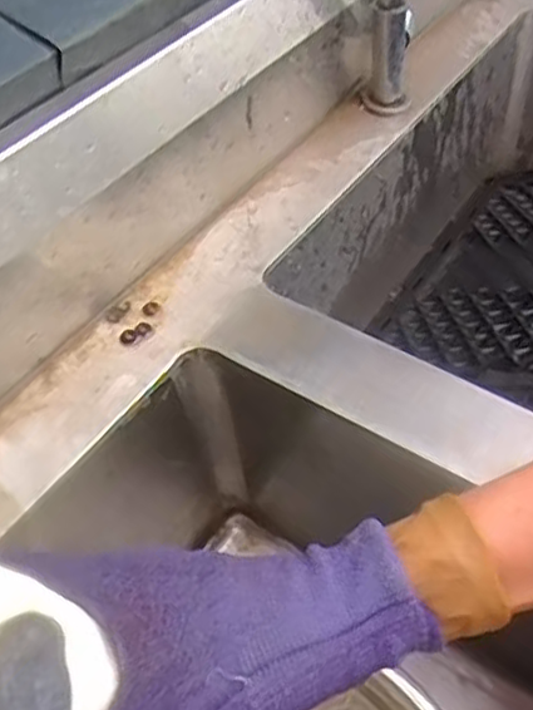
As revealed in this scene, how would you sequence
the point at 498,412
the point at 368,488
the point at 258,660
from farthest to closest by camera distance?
the point at 368,488 → the point at 498,412 → the point at 258,660

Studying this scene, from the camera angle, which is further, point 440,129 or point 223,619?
point 440,129

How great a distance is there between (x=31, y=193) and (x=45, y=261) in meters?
0.042

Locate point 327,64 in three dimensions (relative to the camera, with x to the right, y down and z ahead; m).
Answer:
(0.053, -0.248, 0.646)

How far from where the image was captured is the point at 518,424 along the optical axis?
1.510ft

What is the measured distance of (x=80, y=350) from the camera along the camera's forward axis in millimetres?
529

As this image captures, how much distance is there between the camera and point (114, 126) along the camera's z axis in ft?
1.606

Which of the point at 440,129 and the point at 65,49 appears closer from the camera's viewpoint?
the point at 65,49

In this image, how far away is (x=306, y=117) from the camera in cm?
65.0

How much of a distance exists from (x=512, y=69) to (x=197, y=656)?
75.3cm

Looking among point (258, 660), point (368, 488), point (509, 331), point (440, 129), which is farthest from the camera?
point (440, 129)

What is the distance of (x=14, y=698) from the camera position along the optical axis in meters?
0.211

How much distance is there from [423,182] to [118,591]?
1.925 feet

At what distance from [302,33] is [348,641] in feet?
1.595

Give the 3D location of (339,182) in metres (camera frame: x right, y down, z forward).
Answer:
(0.060, -0.140, 0.616)

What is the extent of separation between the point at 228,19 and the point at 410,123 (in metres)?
0.199

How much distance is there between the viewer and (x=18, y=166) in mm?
455

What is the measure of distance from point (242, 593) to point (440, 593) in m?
0.065

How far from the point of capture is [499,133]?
87.5 centimetres

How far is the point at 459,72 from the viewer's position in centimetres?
71.7

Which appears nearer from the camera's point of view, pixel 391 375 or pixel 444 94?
pixel 391 375

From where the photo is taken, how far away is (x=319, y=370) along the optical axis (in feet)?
1.650

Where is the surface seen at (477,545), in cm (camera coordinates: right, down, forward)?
(7.2, 6.4, 25.4)
